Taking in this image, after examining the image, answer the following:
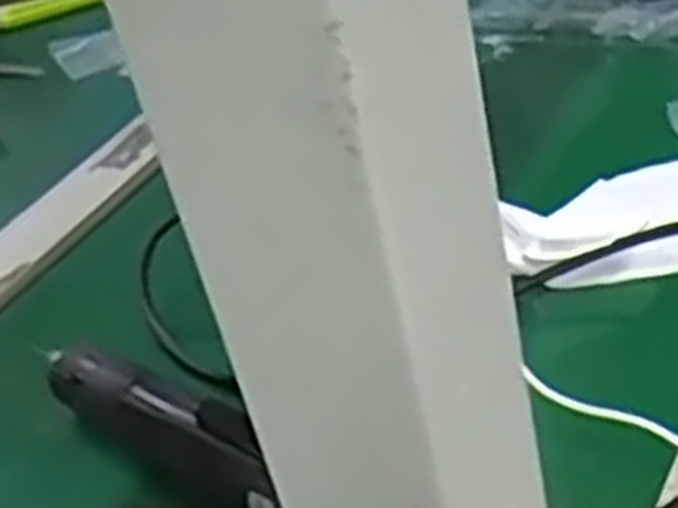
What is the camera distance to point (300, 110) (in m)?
0.171

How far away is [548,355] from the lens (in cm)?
65.9

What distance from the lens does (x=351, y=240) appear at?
181 mm

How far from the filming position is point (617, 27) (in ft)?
2.801

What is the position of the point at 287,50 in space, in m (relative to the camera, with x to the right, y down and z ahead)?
(-0.006, -0.027, 0.166)

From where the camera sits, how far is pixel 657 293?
25.50 inches

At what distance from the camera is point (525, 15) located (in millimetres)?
949

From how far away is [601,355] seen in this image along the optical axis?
66.1 centimetres

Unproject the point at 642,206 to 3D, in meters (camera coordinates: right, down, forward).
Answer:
(0.167, -0.027, 0.656)

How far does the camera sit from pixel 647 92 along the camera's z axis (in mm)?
841

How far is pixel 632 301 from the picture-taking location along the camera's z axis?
2.137ft
